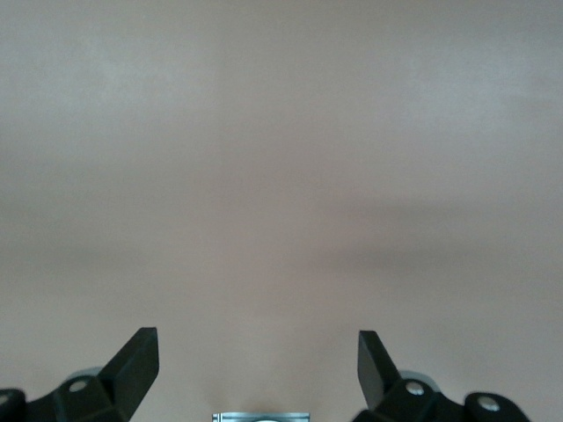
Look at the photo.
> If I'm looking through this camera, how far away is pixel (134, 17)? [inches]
about 19.4 in
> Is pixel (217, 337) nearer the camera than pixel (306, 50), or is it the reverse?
pixel (306, 50)
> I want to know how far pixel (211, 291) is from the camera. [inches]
about 24.1 in
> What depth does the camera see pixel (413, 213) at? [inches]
about 23.2 in
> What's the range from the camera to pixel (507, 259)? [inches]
about 24.5 in
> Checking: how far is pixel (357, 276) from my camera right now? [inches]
about 24.3 in
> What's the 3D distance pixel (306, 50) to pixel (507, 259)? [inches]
about 20.3 in
